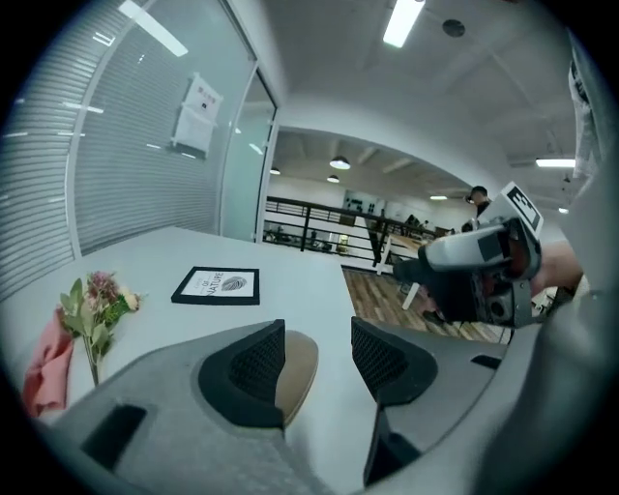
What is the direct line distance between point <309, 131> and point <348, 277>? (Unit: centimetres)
233.5 cm
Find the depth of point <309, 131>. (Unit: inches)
75.0 in
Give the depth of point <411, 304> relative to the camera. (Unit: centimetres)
166.9 cm
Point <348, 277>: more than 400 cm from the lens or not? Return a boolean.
false
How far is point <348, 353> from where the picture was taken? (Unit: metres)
0.225 m
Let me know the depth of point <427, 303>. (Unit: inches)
67.7 in
